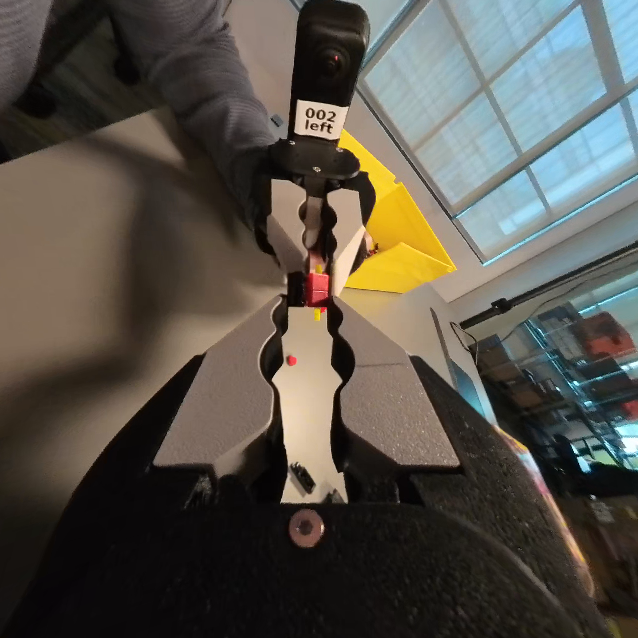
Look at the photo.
- The point at (338, 42) and the point at (372, 336): which is further from the camera?
= point at (338, 42)
- How far into the scene is the point at (373, 297), counting from the camera, in millimetres? Just the number.
= 470
- Distance, the point at (436, 217) to the point at (48, 161), in millimetres? Just the number.
= 3200
- Please tell me the depth of the point at (593, 66) as seen from the camera. (in millimetres) Just the number.
= 2203
- distance from the point at (372, 336) to the point at (338, 42), in millimetres? Just the number.
= 189
- Find which of the point at (48, 161) and the point at (501, 328) lies farther from the camera.
= point at (501, 328)
- Estimate the distance from the camera to the point at (436, 217). (in millimetres) Just the number.
= 2953
- Give an estimate of the distance between the point at (501, 328) and the point at (593, 66). (in millimetres) Just the number.
= 2222
